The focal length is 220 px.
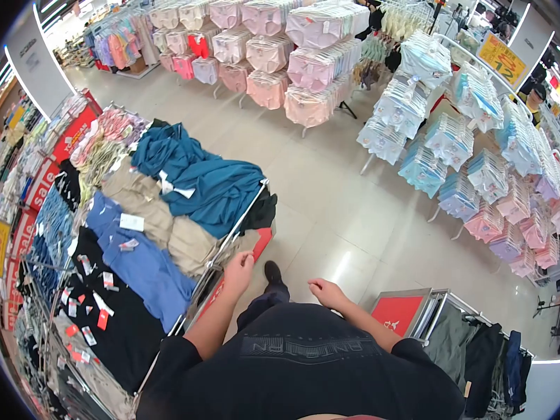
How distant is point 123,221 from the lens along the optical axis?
72.3 centimetres

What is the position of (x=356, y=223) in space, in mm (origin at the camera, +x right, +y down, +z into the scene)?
(628, 111, 1705)

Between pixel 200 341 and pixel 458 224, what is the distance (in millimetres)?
2323

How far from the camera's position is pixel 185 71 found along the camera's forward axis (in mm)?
1930

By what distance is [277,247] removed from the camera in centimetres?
168.1

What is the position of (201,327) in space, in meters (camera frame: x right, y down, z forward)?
(-0.181, 0.262, 0.410)

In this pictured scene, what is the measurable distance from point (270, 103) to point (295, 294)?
5.206 feet

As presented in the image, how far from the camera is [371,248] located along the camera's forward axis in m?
1.602

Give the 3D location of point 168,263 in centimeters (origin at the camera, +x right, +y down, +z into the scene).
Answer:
(-43.0, 20.1, 73.1)

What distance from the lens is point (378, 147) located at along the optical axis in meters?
1.416

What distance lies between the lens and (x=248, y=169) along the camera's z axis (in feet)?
2.762

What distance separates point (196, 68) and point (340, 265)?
236.9 centimetres

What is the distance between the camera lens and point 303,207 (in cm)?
179.7

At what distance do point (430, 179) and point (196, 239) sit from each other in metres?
1.493

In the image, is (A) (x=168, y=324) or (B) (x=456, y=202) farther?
(B) (x=456, y=202)

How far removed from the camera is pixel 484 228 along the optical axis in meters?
1.144

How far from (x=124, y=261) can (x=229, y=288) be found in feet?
1.880

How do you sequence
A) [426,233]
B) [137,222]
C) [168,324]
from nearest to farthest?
[168,324]
[137,222]
[426,233]

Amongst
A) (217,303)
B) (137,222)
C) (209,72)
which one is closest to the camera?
(217,303)

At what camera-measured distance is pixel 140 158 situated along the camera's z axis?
80.4 centimetres

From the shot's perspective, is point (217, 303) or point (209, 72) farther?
point (209, 72)

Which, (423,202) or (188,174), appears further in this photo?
(423,202)

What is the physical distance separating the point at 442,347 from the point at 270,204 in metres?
1.005
